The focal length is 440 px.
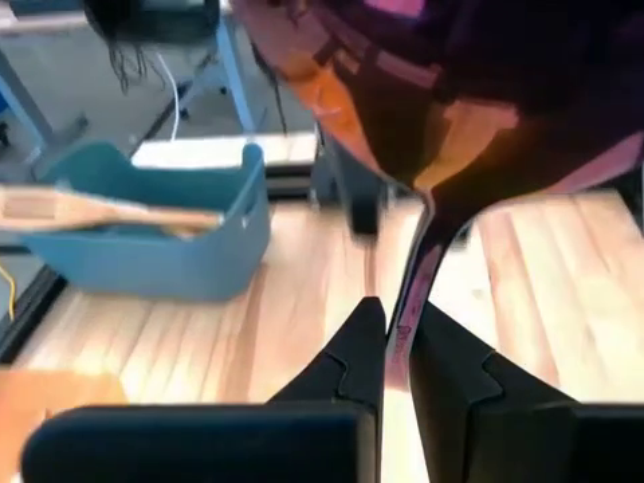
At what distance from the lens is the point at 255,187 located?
0.508 metres

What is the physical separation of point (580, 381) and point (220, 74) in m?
2.989

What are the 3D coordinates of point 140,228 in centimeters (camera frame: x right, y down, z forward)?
(-22.0, -1.5, 54.7)

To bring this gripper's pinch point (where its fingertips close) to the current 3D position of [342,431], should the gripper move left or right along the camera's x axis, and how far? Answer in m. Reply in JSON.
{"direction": "left", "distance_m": 0.017}

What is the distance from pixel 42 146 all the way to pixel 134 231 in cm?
264.3

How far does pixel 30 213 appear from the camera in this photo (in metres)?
0.483

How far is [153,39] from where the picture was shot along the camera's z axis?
13.8 centimetres

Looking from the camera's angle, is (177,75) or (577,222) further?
(177,75)

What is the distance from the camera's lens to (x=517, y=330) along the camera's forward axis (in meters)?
0.435

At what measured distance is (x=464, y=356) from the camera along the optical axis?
0.072 metres

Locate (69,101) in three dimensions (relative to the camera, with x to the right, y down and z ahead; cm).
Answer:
(-181.3, -100.9, 326.7)

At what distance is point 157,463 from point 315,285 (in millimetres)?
486

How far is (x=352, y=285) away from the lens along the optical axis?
20.23 inches

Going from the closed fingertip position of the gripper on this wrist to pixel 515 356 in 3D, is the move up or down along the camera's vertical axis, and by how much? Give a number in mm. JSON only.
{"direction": "down", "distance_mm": 94}

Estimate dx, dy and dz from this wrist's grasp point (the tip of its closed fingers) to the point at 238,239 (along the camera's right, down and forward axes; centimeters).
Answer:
(-10.9, -2.2, 37.4)

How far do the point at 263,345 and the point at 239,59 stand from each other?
2134 mm

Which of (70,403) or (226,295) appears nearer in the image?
(70,403)

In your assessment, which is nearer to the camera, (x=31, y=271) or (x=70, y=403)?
(x=70, y=403)

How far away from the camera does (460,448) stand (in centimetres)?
6.3

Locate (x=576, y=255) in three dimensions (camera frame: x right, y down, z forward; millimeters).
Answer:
(305, 17, 496)

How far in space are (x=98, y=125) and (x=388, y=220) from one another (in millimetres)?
2908

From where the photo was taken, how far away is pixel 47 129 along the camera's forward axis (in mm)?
2721

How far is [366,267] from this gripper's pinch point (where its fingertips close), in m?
0.424

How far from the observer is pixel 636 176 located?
53.1 cm

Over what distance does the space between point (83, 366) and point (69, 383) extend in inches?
3.39

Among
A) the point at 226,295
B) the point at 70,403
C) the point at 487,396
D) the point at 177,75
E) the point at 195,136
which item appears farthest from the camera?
the point at 177,75

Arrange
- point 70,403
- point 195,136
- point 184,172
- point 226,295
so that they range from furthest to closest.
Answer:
point 195,136 > point 184,172 > point 226,295 > point 70,403
